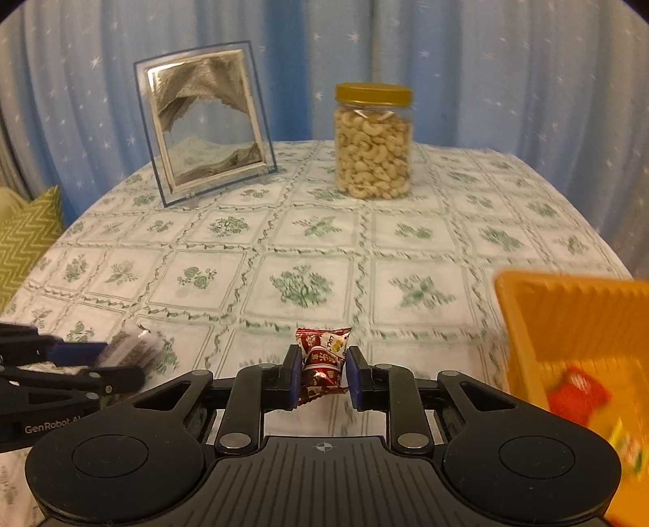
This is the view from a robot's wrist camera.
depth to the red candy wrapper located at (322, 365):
129 millimetres.
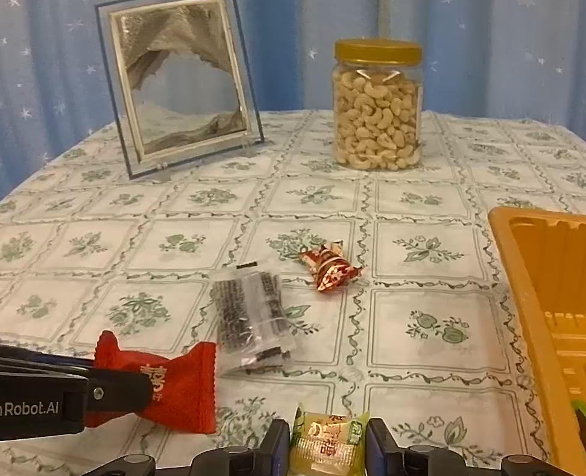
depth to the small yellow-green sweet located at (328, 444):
123 millimetres.
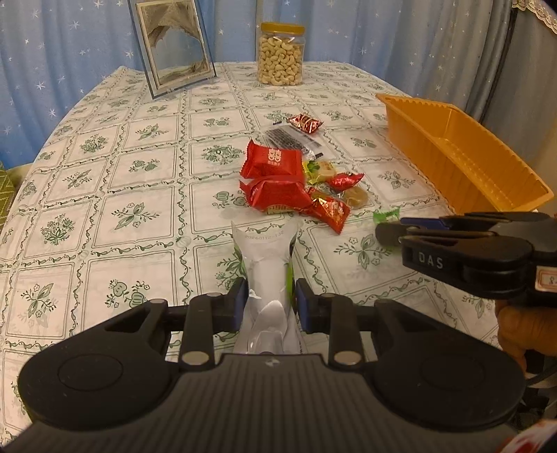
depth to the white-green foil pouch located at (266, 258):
155 millimetres.
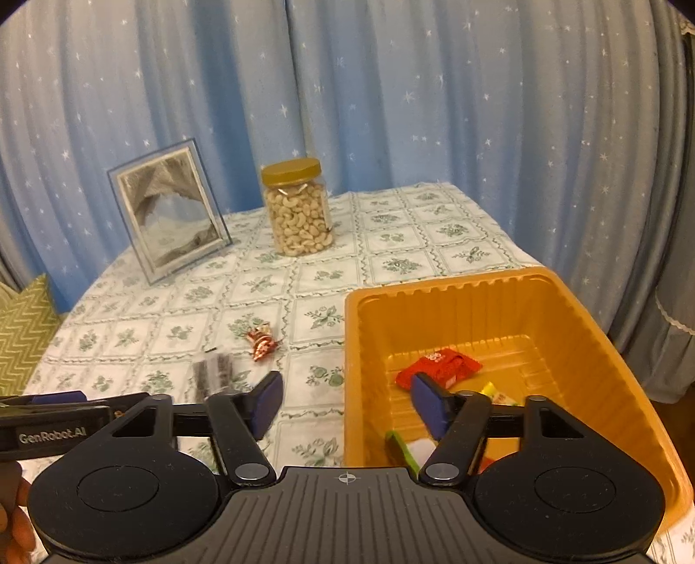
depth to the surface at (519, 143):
719 millimetres.
